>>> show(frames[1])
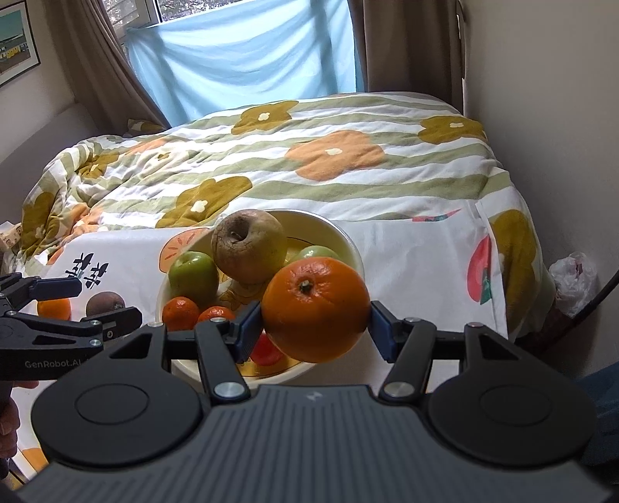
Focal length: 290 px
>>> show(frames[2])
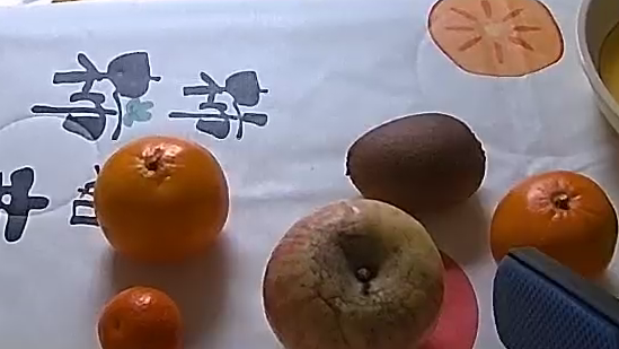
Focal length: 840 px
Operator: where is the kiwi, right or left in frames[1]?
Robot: left
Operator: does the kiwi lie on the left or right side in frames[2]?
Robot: right
